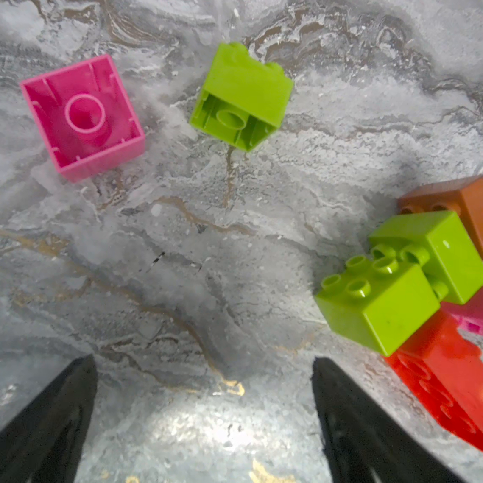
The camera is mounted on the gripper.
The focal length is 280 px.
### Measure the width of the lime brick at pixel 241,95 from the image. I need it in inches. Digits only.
1.2

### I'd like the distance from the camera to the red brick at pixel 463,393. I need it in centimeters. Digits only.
11.2

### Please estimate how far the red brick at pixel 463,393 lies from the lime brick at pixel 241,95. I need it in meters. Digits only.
0.139

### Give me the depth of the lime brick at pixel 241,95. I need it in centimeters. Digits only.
10.3

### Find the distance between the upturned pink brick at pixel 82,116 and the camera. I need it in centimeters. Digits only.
10.5

